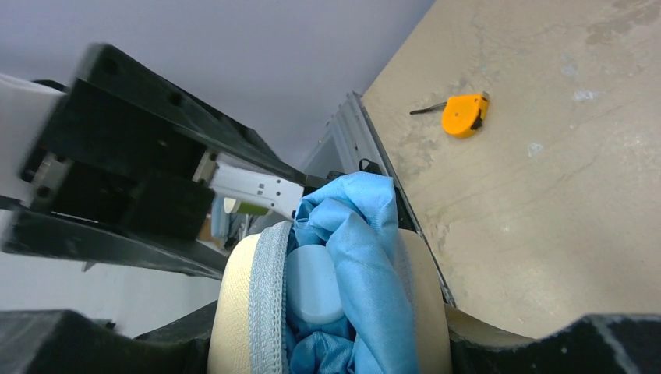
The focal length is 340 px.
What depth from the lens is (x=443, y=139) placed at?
1.618ft

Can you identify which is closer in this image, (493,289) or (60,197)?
(60,197)

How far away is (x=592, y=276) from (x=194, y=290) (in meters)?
2.72

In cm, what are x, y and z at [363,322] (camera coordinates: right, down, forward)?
(0.6, 2.9, 7.5)

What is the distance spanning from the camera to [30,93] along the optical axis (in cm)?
15.9

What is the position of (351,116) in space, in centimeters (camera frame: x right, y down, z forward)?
(3.0, -15.3, 69.4)

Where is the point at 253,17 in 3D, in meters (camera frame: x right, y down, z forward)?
(-0.137, -0.288, 0.557)

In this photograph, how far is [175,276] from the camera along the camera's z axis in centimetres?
256.7

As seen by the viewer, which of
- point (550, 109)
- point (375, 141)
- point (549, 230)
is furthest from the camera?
point (375, 141)

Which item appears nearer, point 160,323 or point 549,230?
point 549,230

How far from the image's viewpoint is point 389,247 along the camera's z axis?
8.7 cm

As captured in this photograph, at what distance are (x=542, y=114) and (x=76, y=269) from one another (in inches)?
110.17

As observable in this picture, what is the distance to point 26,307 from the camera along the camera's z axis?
2015mm

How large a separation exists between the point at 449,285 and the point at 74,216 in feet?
1.30

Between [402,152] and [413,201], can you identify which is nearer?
[413,201]

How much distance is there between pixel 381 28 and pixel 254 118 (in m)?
0.31

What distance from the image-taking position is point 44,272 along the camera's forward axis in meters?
2.15

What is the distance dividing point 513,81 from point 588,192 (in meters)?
0.17

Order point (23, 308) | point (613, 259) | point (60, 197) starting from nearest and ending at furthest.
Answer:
point (60, 197)
point (613, 259)
point (23, 308)

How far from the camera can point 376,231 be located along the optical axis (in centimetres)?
8.8

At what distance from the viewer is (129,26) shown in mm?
530

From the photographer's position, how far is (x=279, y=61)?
2.057 feet

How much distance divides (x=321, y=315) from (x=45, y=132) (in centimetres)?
17.1
